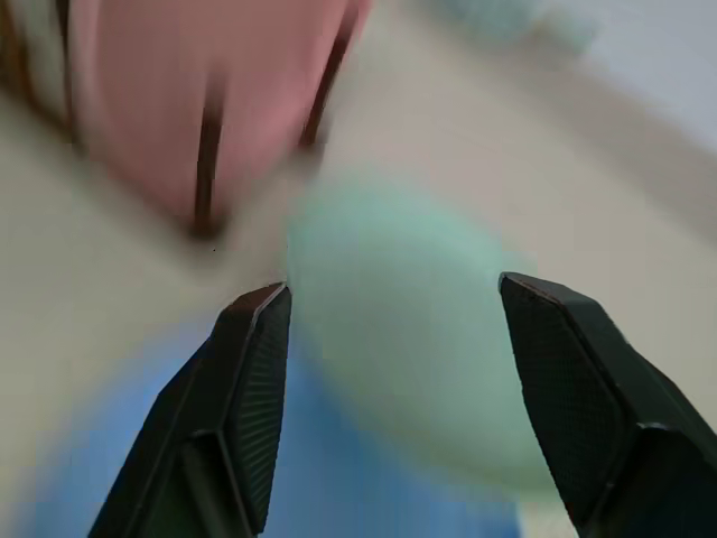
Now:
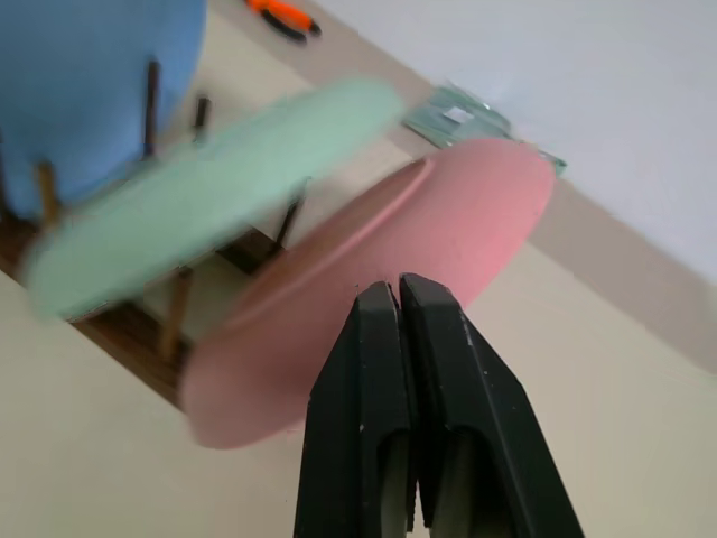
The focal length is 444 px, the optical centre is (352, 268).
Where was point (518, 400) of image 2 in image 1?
on the gripper
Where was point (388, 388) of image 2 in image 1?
on the gripper
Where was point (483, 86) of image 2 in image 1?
out of view
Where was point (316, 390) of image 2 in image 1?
on the gripper
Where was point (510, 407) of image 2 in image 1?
on the gripper
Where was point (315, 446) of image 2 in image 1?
on the gripper
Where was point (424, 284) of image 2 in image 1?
on the gripper
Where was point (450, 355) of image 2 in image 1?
on the gripper
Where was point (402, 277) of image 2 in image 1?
on the gripper
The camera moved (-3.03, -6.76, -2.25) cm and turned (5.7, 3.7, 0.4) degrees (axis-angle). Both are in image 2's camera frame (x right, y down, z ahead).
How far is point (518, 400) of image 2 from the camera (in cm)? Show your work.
Match in image 1: it moves with the camera, so can't triangulate
Estimated depth: about 6.3 cm
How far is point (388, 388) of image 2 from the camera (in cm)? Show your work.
Match in image 1: it moves with the camera, so can't triangulate
Estimated depth: about 6.2 cm
